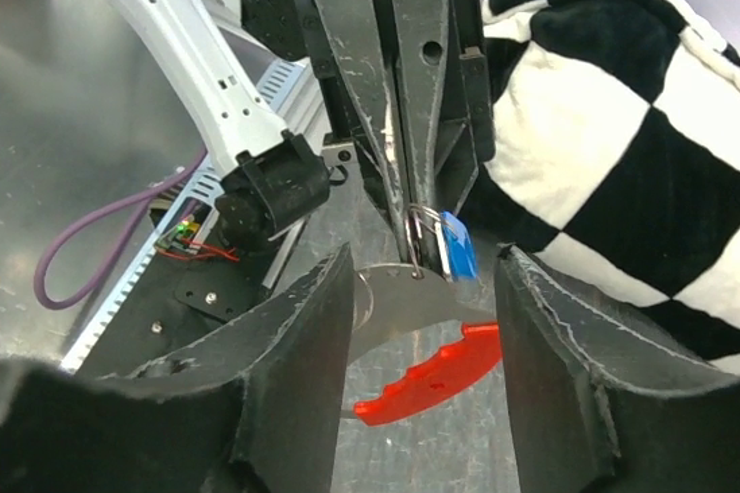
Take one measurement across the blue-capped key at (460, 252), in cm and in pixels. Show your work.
True span ≈ 2.3 cm
Endpoints: (455, 215), (465, 279)
Span in the image = sqrt((465 - 455)^2 + (279 - 215)^2) = 65 px
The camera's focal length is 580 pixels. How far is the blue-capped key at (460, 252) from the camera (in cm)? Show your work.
Depth = focal length * true span / span in the image = 580 * 2.3 / 65 = 20.5 cm
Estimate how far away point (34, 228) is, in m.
0.53
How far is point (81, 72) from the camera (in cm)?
63.7
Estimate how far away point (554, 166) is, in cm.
58.9
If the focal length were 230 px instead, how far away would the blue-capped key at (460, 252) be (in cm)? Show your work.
Depth = focal length * true span / span in the image = 230 * 2.3 / 65 = 8.1 cm
